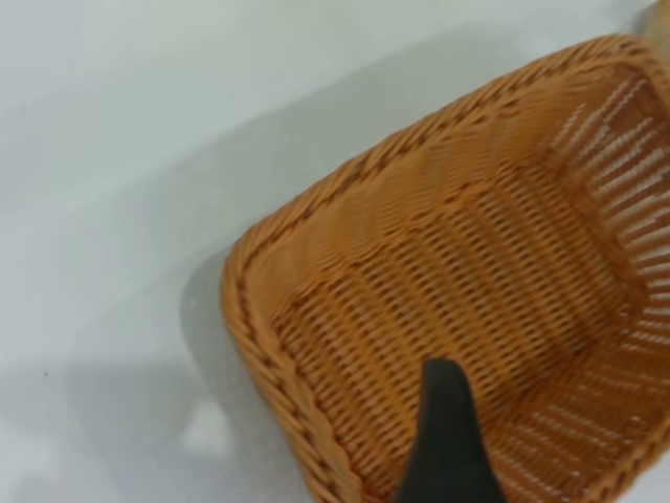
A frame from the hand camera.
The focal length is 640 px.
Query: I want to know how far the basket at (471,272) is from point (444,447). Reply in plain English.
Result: It's about 31 cm.
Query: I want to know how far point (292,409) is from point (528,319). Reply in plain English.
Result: It's about 19 cm.
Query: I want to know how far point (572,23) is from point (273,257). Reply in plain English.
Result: It's about 33 cm.
